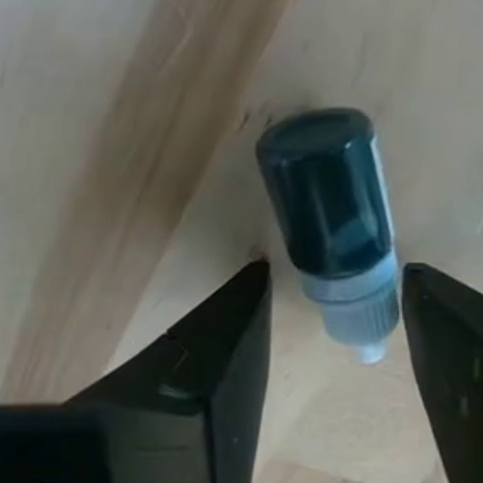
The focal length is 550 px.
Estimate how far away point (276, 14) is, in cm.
8.9
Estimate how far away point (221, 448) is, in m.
0.061
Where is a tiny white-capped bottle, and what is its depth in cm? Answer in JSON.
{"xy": [317, 150], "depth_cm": 8.9}
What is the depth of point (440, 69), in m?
0.095
